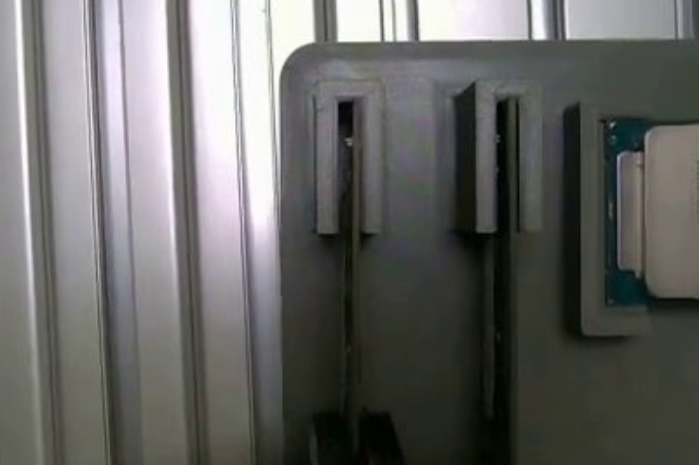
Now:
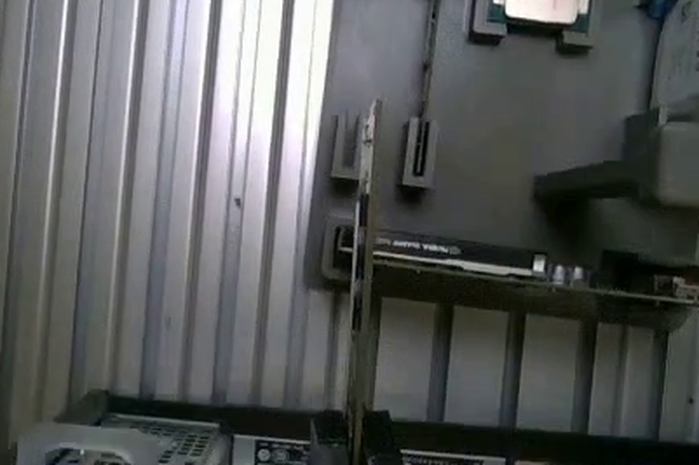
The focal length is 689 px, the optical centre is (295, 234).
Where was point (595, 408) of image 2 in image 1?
out of view
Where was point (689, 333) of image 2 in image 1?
out of view
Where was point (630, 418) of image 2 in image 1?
out of view
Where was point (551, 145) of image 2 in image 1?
out of view
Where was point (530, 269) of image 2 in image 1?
out of view
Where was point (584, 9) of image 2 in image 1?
out of view
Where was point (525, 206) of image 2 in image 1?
out of view
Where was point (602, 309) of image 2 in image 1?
out of view
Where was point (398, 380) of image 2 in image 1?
out of view
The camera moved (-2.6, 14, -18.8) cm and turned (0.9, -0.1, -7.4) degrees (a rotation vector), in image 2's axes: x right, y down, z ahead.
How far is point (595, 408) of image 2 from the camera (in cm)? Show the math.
Same point in image 1: out of view, so can't triangulate
Depth ≈ 37.2 cm
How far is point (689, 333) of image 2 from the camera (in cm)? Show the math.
Same point in image 1: out of view, so can't triangulate
Depth ≈ 37.1 cm
